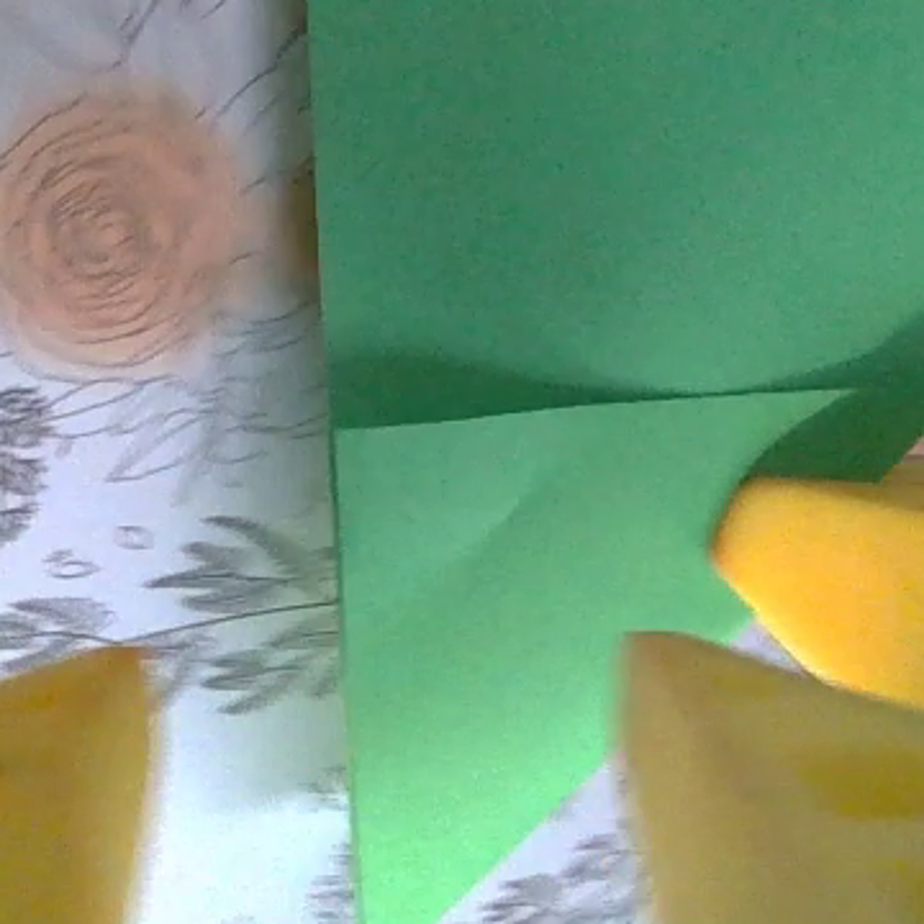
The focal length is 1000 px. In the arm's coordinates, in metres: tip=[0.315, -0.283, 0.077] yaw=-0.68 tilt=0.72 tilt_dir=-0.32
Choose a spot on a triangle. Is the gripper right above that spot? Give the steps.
Triangle: pixel (565, 553)
Spot straight below the gripper: (79, 482)
Offset right in the image ≈ 0.056 m
Offset up in the image ≈ -0.014 m
Image right, in the arm's axes = (cos(yaw), sin(yaw)) = (cos(-0.68), sin(-0.68)) = (0.778, -0.629)
Image up, in the arm's axes = (-sin(yaw), cos(yaw)) = (0.629, 0.778)
Move = offset right * image right + offset up * image up = 0.056 * (0.778, -0.629) + (-0.014) * (0.629, 0.778) = (0.035, -0.046) m
New position = tip + move = (0.315, -0.283) + (0.035, -0.046) = (0.350, -0.329) m
Length of the move = sqrt(0.035^2 + (-0.046)^2) = 0.058 m
Lined up (within 0.02 m)? 0.058 >= 0.02, so no
